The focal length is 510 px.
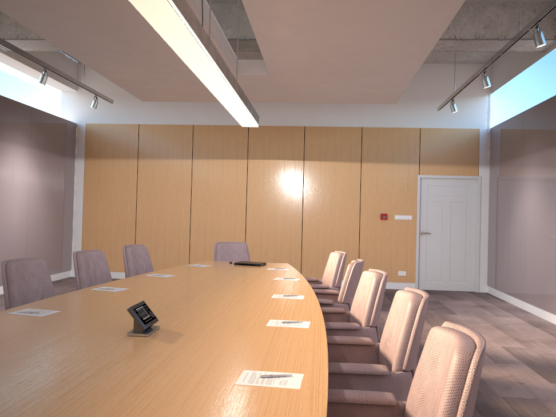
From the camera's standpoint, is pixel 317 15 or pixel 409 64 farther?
pixel 409 64

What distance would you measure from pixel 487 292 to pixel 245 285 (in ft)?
21.9

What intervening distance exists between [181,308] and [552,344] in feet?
14.5

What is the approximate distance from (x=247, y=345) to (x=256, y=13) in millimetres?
3117

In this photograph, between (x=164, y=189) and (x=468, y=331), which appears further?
(x=164, y=189)

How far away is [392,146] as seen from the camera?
9549 mm

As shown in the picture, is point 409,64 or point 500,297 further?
point 500,297

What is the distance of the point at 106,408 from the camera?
61.1 inches

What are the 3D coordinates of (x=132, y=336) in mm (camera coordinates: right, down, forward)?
(-697, 613, 2449)

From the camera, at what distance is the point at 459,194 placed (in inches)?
373

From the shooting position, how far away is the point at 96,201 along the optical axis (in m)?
10.0

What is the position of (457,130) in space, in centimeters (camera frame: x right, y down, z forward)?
(336, -145, 945)

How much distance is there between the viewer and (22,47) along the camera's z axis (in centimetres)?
763

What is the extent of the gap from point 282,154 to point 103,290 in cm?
630

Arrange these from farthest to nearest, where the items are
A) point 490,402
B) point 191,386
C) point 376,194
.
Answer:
point 376,194, point 490,402, point 191,386

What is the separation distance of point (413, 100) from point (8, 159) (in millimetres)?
7072

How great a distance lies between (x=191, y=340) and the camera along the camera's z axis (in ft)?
7.88

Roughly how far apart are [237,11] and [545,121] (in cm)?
457

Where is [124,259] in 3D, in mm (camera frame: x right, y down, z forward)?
(-1686, 565, 5587)

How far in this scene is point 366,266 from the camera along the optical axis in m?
9.56

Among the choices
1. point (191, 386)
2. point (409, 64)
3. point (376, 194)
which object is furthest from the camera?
point (376, 194)

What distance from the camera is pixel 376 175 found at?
9.57 metres

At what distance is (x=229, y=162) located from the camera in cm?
981
